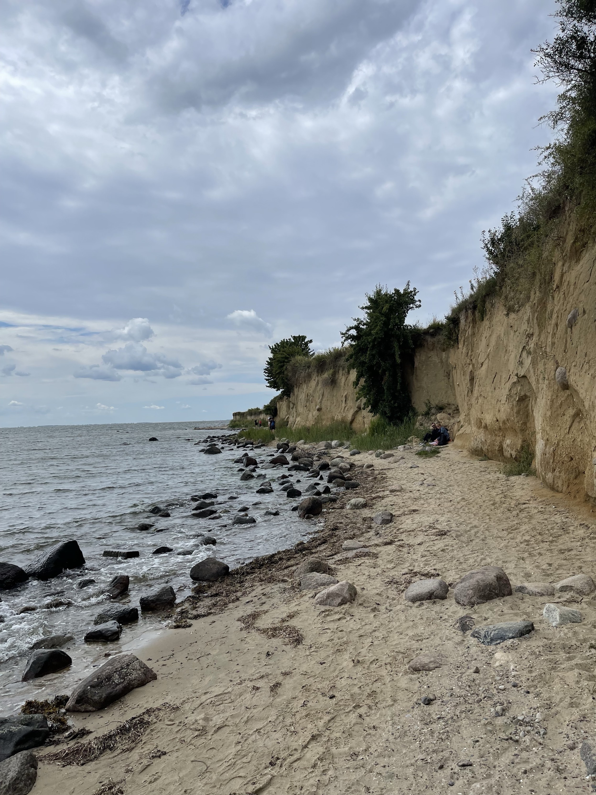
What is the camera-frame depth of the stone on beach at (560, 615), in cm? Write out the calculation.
Opposite edges: (542, 613), (582, 619)
True span across the view ≈ 32.2 cm
Span in the image = √((582 - 542)² + (619 - 613)²) = 40 px
Focal length ≈ 450 px
Depth = focal length × true span / span in the image = 450 × 32.2 / 40 = 362.3 cm
